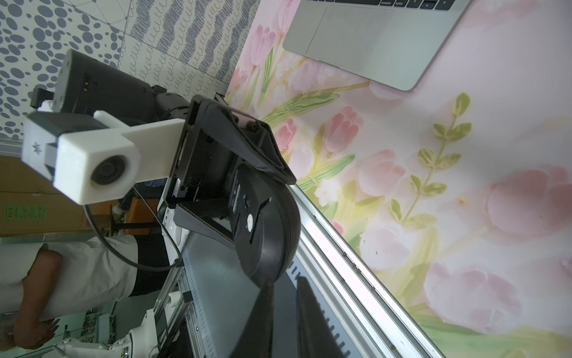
Prompt: Relative to the hand, does the laptop fall on the left or right? Use a full sentence.
Response: To center on the laptop, the arm must translate right.

Prompt: How much more must the gripper move forward for its fingers to be level with the laptop? Use a full sentence.
Response: In the pointing direction, the distance still to close between the jaws and the laptop is 291 mm.

Prompt: Please tell me how far I should go up or down in the gripper's own frame to center on the laptop. Use a full sentence.
Response: For the arm to point straight at the laptop, its up/down shift in the gripper's own frame is 123 mm up.

